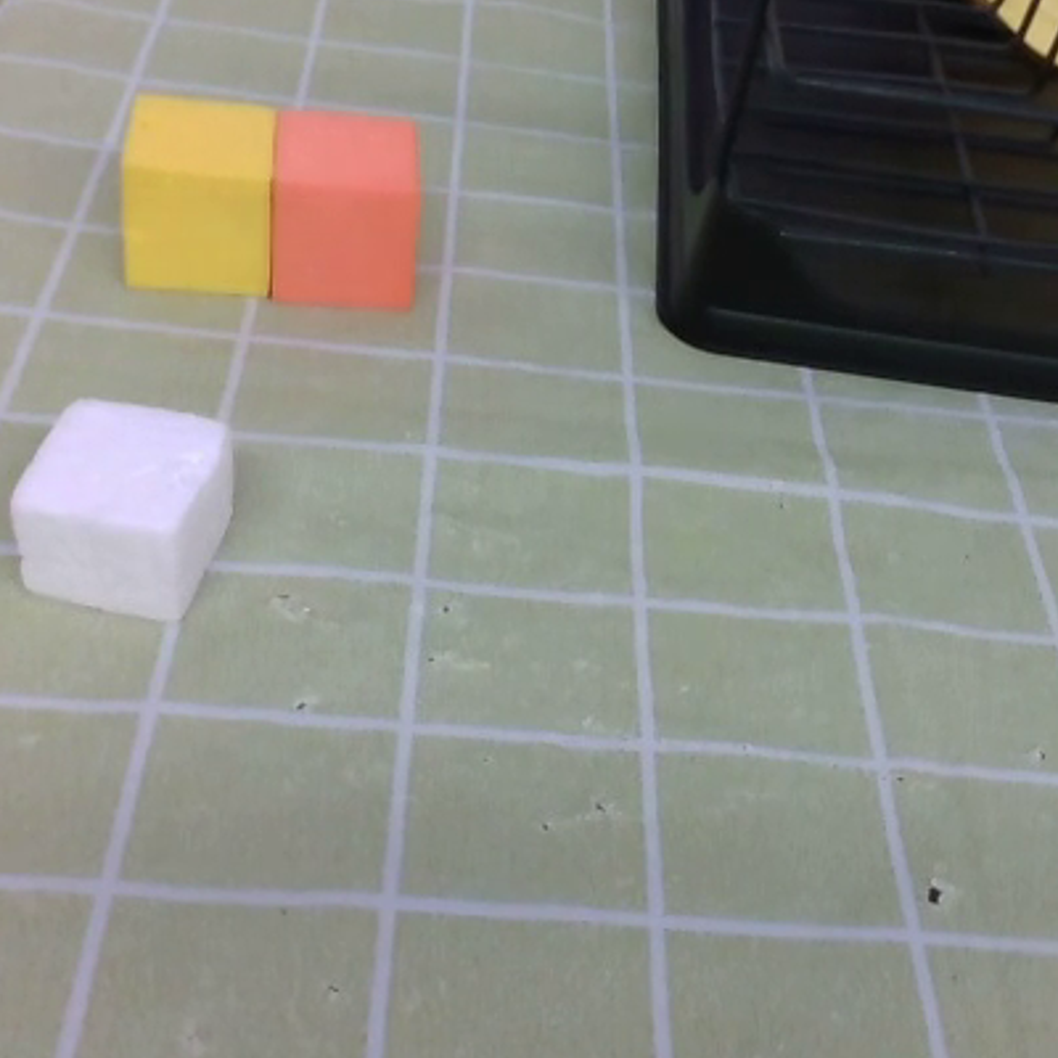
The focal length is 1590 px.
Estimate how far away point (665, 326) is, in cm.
43.7
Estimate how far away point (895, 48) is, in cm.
54.0
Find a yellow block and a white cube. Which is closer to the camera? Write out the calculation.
Yellow block: pixel (199, 191), depth ≈ 39.9 cm
White cube: pixel (122, 509), depth ≈ 31.9 cm
Comparison: 31.9 < 39.9
Closer to the camera: white cube
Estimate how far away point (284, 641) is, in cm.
33.3
